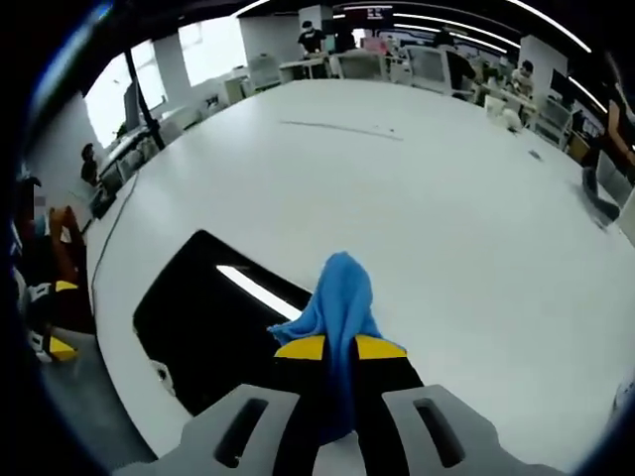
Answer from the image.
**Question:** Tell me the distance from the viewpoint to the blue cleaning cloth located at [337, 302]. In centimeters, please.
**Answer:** Roughly 11 cm

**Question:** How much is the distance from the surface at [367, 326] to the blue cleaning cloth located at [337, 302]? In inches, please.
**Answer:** Roughly 1 in

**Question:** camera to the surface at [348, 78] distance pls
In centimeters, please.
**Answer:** Roughly 145 cm

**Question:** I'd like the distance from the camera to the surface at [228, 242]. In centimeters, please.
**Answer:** Roughly 21 cm

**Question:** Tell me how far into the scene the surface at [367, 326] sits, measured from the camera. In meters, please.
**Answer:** Roughly 0.11 m

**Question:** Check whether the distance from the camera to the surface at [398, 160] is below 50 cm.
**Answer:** Yes

